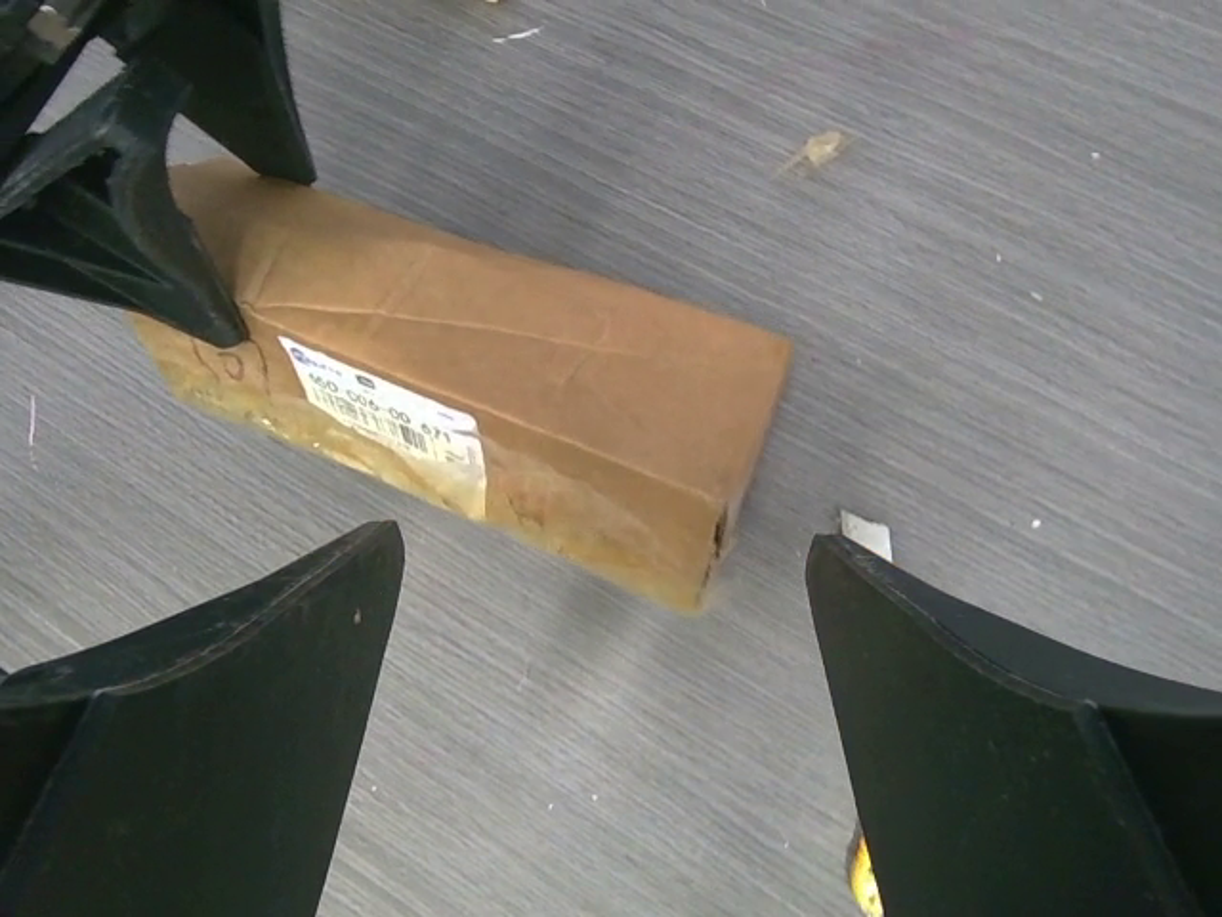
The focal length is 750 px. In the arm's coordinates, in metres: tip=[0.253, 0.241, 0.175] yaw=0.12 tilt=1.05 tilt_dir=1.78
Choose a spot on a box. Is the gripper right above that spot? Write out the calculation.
Box: at (579, 411)
Where the gripper would land: (643, 560)
Error right in the picture: about -0.015 m
Error up in the picture: about 0.041 m
Picture right, in the arm's axes = (cos(yaw), sin(yaw)) = (cos(0.12), sin(0.12)) = (0.993, 0.120)
Picture up, in the arm's axes = (-sin(yaw), cos(yaw)) = (-0.120, 0.993)
Move = error right * picture right + error up * picture up = -0.015 * (0.993, 0.120) + 0.041 * (-0.120, 0.993) = (-0.020, 0.039) m
Goal = tip + move = (0.253, 0.241) + (-0.020, 0.039) = (0.233, 0.280) m
Distance to move = sqrt((-0.020)^2 + 0.039^2) = 0.044 m
Lined up (within 0.02 m)? 0.044 >= 0.02, so no
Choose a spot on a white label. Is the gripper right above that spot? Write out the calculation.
White label: at (392, 415)
Where the gripper would land: (643, 560)
Error right in the picture: about -0.079 m
Error up in the picture: about 0.046 m
Picture right, in the arm's axes = (cos(yaw), sin(yaw)) = (cos(0.12), sin(0.12)) = (0.993, 0.120)
Picture up, in the arm's axes = (-sin(yaw), cos(yaw)) = (-0.120, 0.993)
Move = error right * picture right + error up * picture up = -0.079 * (0.993, 0.120) + 0.046 * (-0.120, 0.993) = (-0.084, 0.036) m
Goal = tip + move = (0.253, 0.241) + (-0.084, 0.036) = (0.169, 0.277) m
Distance to move = sqrt((-0.084)^2 + 0.036^2) = 0.091 m
Lined up (within 0.02 m)? 0.091 >= 0.02, so no
